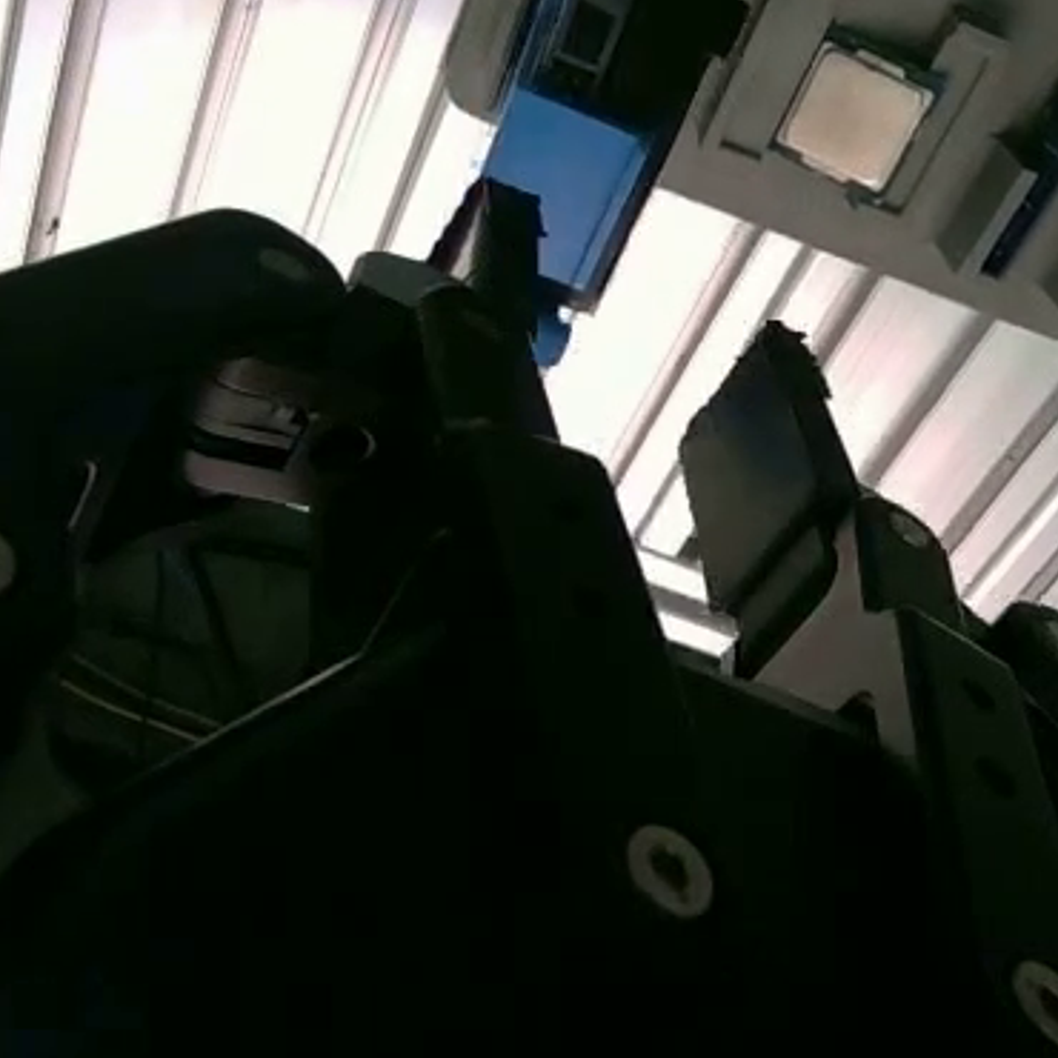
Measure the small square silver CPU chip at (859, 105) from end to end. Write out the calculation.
Real span ~ 3.3 cm
Edges: (826, 173), (882, 61)
Apparent span = sqrt((882 - 826)**2 + (173 - 61)**2) = 125 px
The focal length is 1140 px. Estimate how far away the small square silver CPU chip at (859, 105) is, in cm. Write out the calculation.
Depth = focal length * real span / apparent span = 1140 * 3.3 / 125 = 30.1 cm
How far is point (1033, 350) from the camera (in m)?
0.358
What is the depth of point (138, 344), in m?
0.089
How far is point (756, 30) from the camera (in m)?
0.296
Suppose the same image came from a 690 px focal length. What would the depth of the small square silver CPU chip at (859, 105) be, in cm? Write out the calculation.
Depth = focal length * real span / apparent span = 690 * 3.3 / 125 = 18.2 cm
